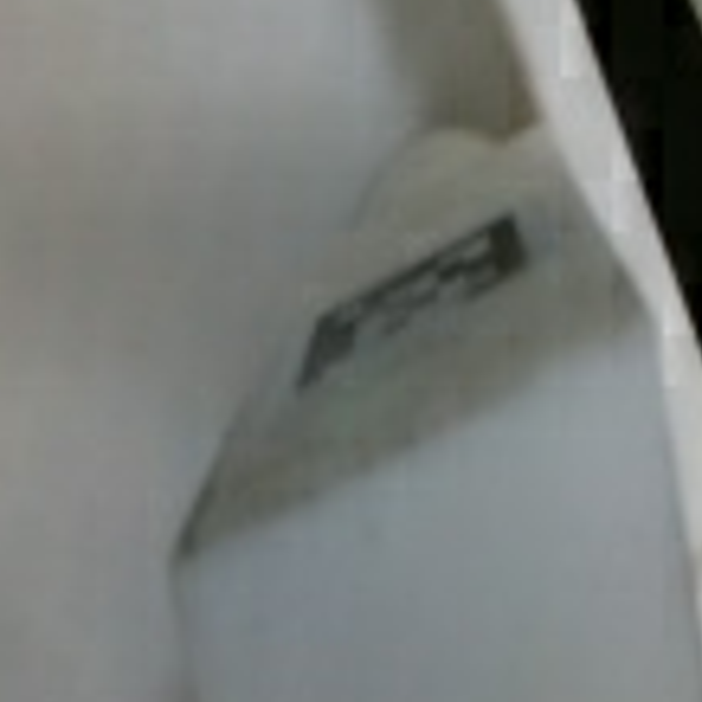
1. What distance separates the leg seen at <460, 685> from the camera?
2.9 inches.
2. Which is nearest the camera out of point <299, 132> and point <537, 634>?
Point <537, 634>.
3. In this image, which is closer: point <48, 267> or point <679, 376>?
Point <679, 376>.
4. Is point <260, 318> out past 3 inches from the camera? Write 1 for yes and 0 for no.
1
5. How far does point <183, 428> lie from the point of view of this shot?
5.9 inches.
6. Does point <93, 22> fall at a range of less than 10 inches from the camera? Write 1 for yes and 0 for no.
1
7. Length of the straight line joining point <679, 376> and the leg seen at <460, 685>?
2.4 inches.
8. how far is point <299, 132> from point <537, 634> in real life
3.2 inches.
